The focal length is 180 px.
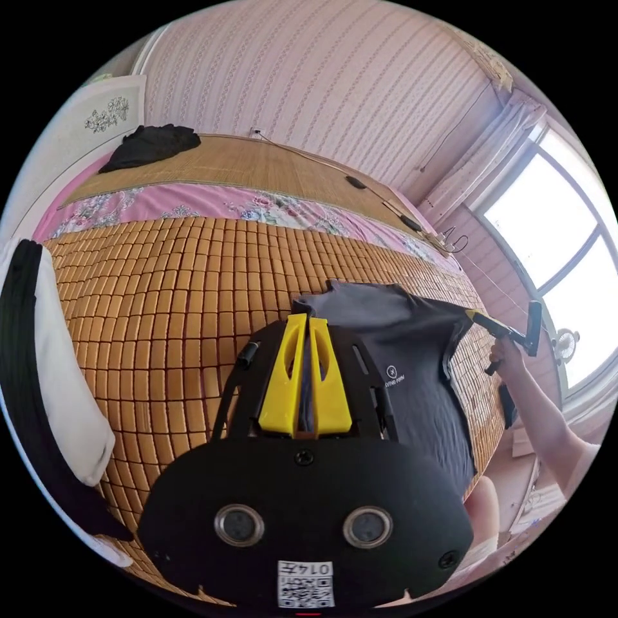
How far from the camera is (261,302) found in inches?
12.69

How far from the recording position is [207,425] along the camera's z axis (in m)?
0.192

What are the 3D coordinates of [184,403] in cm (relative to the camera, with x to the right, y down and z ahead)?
(-17.4, 12.2, 19.3)

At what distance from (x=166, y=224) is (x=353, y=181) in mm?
1092

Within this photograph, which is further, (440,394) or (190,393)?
(440,394)

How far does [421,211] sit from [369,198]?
1.281 meters

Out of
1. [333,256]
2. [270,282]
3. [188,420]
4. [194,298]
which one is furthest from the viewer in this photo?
[333,256]

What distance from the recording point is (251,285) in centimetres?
33.0

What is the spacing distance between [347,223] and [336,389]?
0.678 m

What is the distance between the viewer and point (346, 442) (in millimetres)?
49

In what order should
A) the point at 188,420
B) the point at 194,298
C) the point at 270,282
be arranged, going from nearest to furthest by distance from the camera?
the point at 188,420
the point at 194,298
the point at 270,282

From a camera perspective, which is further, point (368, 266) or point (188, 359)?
point (368, 266)

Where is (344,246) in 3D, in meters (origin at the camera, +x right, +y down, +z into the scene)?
(0.099, -0.207, 0.527)

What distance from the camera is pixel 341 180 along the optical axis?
93.2 cm

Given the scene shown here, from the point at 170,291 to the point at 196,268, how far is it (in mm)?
68

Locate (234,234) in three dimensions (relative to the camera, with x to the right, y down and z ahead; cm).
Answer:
(-18.2, -18.9, 38.1)

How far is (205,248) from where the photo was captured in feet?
1.067

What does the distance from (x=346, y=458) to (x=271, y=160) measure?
1.141 m

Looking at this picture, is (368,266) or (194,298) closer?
(194,298)

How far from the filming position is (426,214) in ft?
5.362

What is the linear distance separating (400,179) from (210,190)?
197.9 cm

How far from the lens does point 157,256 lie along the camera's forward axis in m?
0.274

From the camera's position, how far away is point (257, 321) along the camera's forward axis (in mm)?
298
